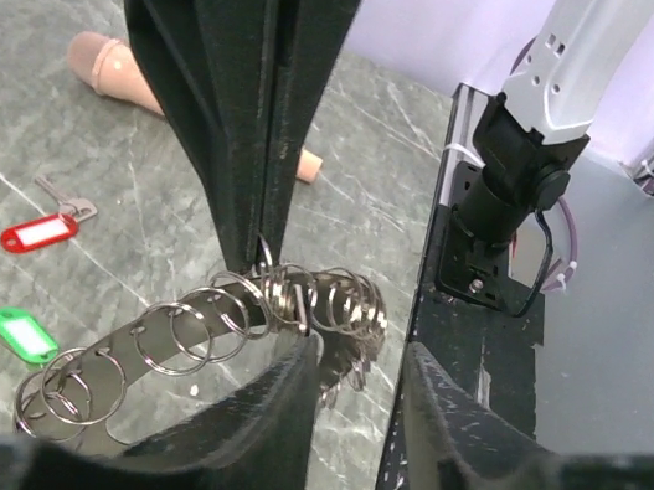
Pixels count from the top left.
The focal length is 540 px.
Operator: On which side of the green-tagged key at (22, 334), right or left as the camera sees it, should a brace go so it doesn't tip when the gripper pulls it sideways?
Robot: right
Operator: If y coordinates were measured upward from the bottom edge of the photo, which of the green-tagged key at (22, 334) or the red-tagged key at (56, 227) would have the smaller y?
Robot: the green-tagged key
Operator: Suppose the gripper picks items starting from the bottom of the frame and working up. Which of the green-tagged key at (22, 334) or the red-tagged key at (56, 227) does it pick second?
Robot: the red-tagged key
